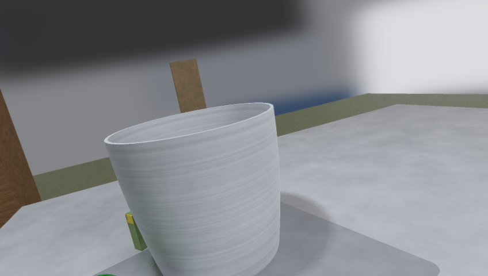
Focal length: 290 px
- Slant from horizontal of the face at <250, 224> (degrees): 82
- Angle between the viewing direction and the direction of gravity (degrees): 77
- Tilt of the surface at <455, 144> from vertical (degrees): 90
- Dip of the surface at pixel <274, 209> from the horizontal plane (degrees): 82
